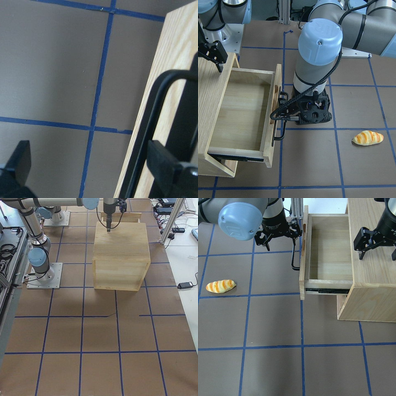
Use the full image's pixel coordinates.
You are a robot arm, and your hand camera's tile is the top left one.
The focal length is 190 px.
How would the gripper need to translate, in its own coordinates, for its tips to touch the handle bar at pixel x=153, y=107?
Should be 1.8 inches to the right, 1.4 inches up and 0.6 inches back.

